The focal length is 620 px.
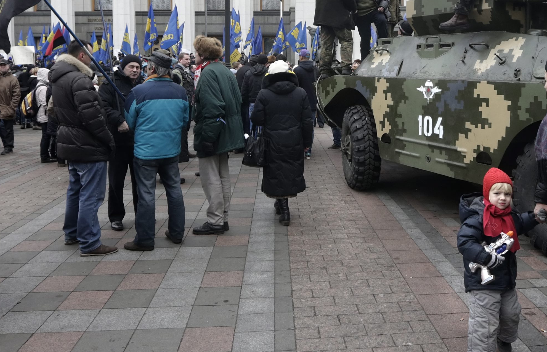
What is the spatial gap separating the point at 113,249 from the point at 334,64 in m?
5.16

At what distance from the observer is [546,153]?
3204 mm

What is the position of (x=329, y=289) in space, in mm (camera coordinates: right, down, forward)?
(455, 881, 4974)

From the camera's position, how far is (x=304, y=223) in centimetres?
695

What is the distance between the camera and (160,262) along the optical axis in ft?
19.1

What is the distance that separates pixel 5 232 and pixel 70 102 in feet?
6.71

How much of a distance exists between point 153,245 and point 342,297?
7.24 feet

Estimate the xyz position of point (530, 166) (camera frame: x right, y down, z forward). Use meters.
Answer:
(2.22, -0.08, 5.17)

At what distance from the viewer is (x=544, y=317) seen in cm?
426

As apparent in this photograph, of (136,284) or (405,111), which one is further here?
(405,111)

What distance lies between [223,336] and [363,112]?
15.6ft

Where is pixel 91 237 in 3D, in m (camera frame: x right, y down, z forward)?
(-1.69, 0.55, 6.09)

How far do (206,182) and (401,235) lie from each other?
6.89ft

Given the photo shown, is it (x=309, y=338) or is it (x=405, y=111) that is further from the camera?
(x=405, y=111)

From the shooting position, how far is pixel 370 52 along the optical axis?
868 cm

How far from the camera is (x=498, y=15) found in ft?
19.7

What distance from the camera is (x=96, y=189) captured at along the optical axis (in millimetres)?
5949

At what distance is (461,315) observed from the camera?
4348mm

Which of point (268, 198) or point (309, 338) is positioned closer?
point (309, 338)

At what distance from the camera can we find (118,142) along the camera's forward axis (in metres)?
6.60

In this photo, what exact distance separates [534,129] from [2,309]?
452 cm

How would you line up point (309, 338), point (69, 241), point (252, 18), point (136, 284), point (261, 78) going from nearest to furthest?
point (309, 338) < point (136, 284) < point (69, 241) < point (261, 78) < point (252, 18)

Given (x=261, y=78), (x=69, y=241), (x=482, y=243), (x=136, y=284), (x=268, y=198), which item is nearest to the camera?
(x=482, y=243)
